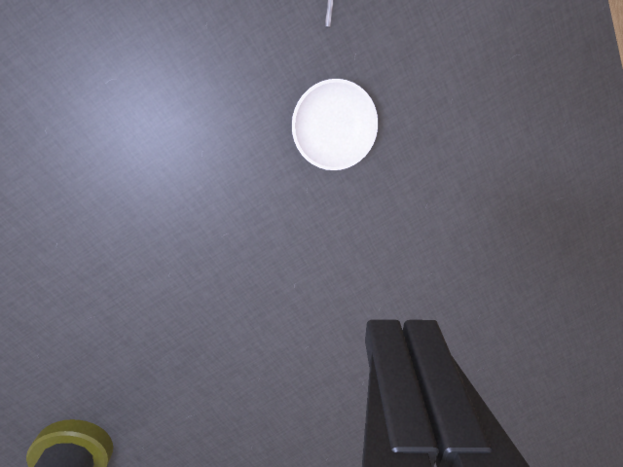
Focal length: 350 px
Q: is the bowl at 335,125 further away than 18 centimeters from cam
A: Yes.
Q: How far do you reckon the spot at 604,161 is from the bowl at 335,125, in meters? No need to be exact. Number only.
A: 0.33
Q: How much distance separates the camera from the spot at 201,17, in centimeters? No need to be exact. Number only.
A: 32
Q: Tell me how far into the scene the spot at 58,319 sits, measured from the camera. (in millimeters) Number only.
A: 389
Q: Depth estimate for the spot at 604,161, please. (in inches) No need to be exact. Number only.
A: 17
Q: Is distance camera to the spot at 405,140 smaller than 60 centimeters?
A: Yes.
